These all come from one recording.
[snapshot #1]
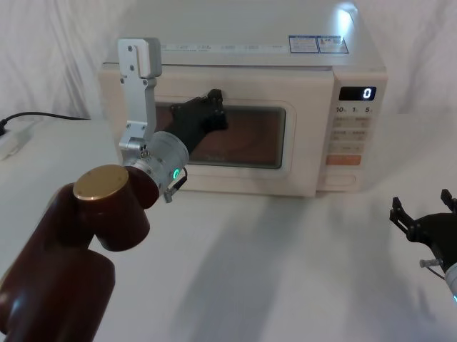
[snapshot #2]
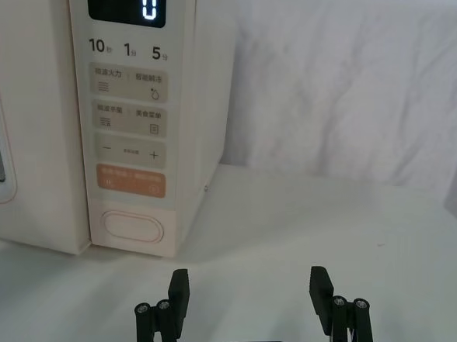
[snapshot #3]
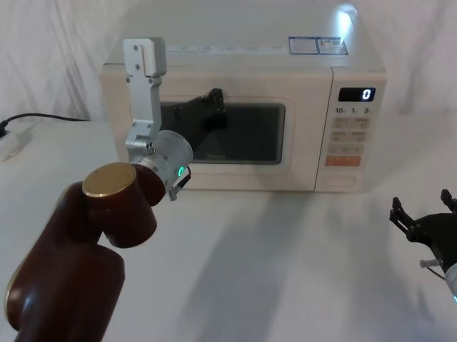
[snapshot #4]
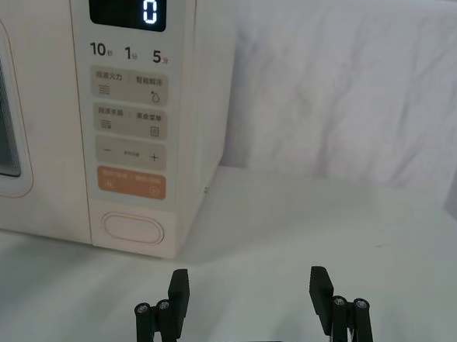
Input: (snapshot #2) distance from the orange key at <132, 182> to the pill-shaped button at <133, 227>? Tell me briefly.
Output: 45 millimetres or so.
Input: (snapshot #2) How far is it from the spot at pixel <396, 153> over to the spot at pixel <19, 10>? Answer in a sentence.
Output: It's about 601 millimetres.
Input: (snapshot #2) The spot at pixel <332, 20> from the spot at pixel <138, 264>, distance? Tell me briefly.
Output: Roughly 475 millimetres.
